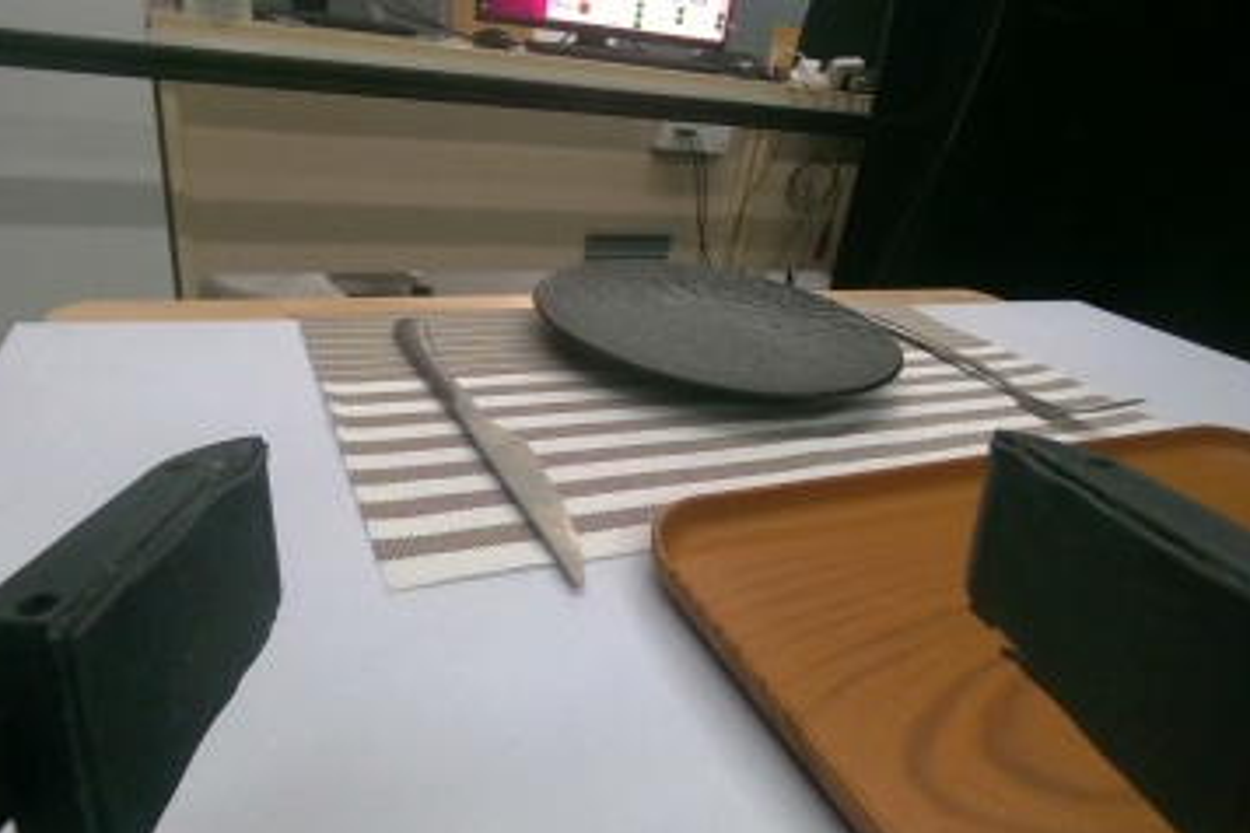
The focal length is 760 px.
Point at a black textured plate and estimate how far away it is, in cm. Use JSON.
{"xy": [726, 330], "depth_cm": 45.8}
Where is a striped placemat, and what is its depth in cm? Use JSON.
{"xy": [642, 446], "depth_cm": 33.3}
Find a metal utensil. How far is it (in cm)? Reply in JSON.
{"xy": [509, 456], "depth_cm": 30.4}
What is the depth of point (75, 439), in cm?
28.6
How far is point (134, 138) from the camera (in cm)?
119.9
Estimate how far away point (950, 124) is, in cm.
140.2
